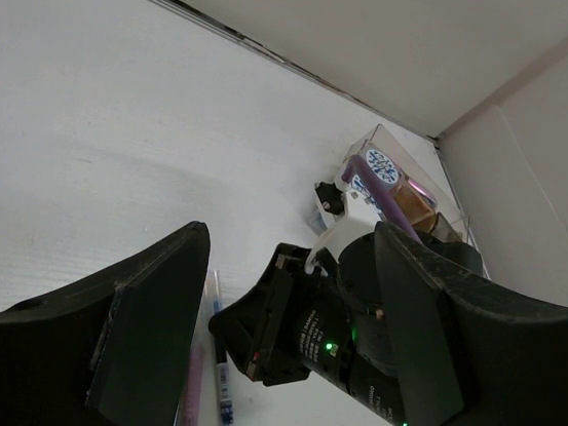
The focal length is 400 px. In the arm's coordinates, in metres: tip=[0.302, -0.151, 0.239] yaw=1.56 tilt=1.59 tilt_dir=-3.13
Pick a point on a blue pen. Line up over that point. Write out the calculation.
Blue pen: at (213, 284)
Going straight down, the gripper lands at: (101, 370)
Gap right in the image ≈ 0.075 m
Gap up in the image ≈ 0.091 m
Image right, in the arm's axes = (cos(yaw), sin(yaw)) = (cos(1.56), sin(1.56)) = (0.011, 1.000)
Image up, in the arm's axes = (-sin(yaw), cos(yaw)) = (-1.000, 0.011)
Move = gap right * image right + gap up * image up = 0.075 * (0.011, 1.000) + 0.091 * (-1.000, 0.011) = (-0.090, 0.076) m
Goal = tip + move = (0.302, -0.151) + (-0.090, 0.076) = (0.212, -0.075) m
Distance to move = sqrt((-0.090)^2 + 0.076^2) = 0.118 m
Already lined up (within 0.02 m)? 0.118 >= 0.02, so no
